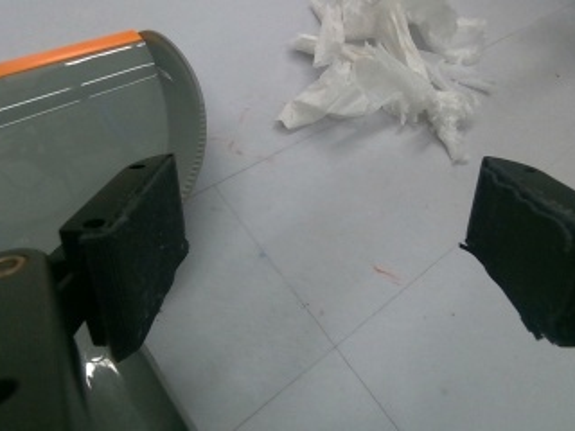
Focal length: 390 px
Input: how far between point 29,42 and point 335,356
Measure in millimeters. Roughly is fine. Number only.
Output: 224
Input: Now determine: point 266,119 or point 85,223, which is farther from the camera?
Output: point 266,119
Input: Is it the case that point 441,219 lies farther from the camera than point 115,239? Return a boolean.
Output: True
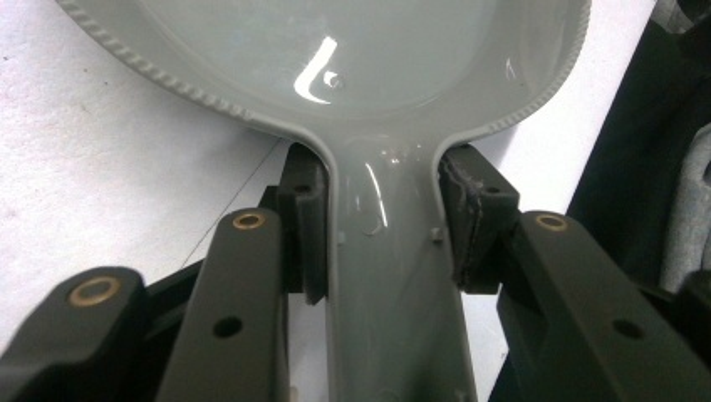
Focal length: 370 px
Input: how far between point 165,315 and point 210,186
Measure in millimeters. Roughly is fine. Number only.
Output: 49
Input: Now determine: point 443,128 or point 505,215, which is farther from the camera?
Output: point 443,128
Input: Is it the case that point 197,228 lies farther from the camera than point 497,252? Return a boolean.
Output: True
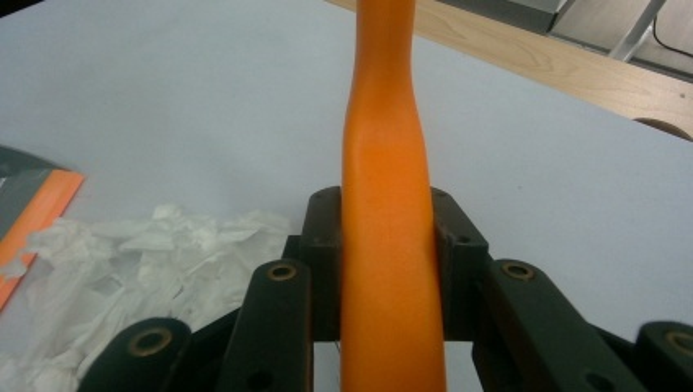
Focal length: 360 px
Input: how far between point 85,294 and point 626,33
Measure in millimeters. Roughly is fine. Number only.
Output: 1815
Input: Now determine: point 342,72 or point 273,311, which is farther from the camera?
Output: point 342,72
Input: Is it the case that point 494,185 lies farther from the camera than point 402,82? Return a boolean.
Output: True
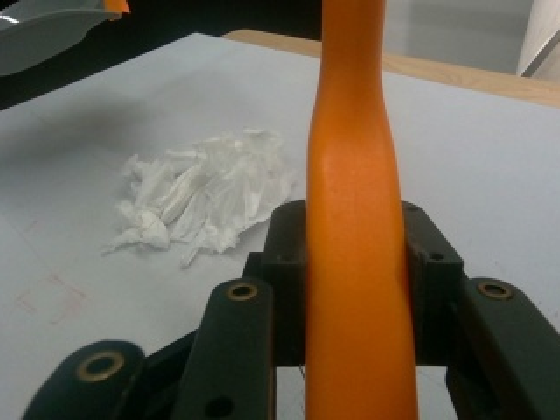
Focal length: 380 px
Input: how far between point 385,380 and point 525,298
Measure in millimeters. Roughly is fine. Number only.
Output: 30
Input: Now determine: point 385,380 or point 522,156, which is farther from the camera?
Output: point 522,156
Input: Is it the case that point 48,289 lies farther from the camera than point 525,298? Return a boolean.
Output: True
